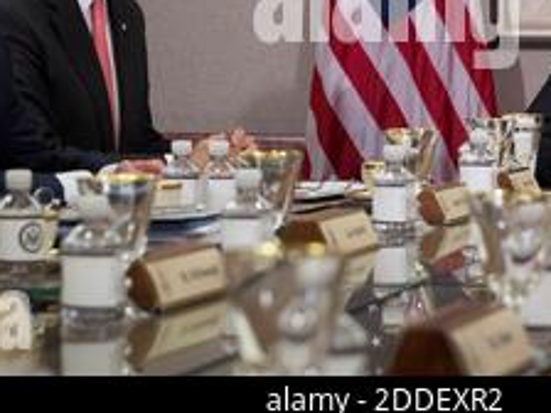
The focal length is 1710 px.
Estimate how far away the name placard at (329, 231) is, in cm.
227.0
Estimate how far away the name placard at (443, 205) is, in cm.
281.4
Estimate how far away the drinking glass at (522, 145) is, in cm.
344.3
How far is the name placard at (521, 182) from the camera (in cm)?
324.4
